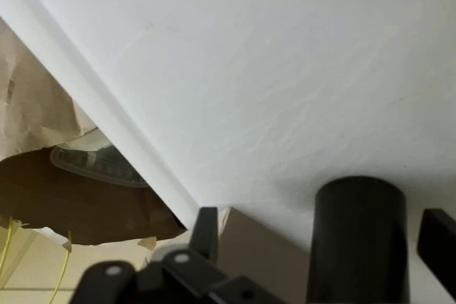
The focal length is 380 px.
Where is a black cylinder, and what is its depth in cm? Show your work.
Location: (359, 277)
Endpoints: (312, 240), (405, 240)
Size in the image = 405 - 312 = 93 px
True size ≈ 3.7 cm
Depth = focal length · true size / size in the image = 380 · 3.7 / 93 = 15.1 cm
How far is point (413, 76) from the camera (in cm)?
12.4
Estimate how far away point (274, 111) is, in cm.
14.8
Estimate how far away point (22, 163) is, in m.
0.45
